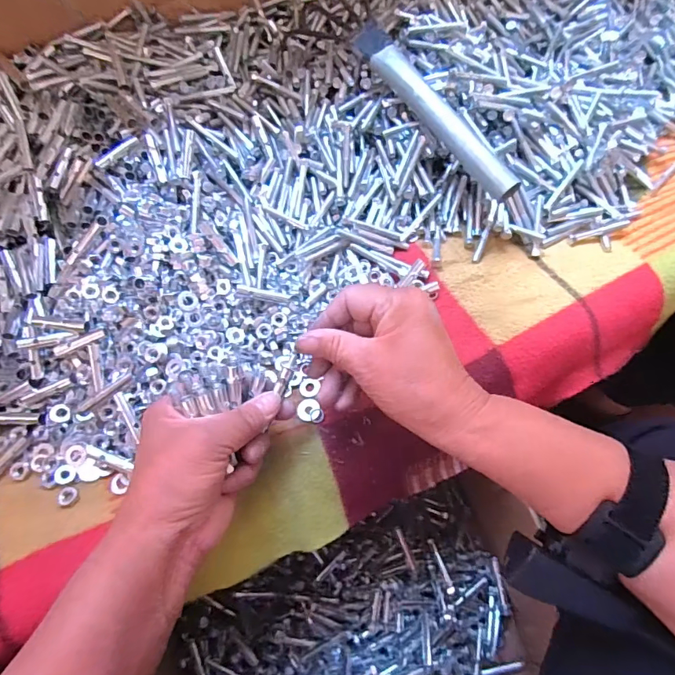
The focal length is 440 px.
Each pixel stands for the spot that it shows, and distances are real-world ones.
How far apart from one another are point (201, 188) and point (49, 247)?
0.487ft

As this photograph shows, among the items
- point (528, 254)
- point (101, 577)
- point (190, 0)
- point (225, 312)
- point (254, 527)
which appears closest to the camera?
point (101, 577)

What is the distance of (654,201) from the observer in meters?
0.46

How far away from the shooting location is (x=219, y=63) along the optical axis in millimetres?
447

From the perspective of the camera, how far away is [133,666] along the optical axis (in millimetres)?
222

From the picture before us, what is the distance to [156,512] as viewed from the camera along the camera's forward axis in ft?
0.80

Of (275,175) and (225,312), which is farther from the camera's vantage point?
(275,175)

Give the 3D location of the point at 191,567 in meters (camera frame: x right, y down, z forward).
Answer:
(-0.084, 0.133, 0.255)

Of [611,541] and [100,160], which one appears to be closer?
[611,541]

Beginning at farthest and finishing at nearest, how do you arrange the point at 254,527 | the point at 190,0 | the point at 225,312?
the point at 190,0
the point at 225,312
the point at 254,527

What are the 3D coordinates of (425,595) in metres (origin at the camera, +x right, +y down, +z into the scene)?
(0.096, 0.283, 0.487)

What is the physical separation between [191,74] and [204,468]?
0.38 m

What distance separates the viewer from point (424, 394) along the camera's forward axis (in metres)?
0.26

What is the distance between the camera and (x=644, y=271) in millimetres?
415

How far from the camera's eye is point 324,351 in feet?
0.96

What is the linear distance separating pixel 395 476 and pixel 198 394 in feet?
0.59

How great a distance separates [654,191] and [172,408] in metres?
0.52

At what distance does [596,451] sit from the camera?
25.2 cm

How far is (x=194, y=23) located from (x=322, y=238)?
28.2 cm

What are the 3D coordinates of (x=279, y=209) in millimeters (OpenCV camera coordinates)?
(-54, -121, 418)

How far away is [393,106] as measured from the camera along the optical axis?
1.433 feet

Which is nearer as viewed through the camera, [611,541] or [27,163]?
[611,541]

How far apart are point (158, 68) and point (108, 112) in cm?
7.2
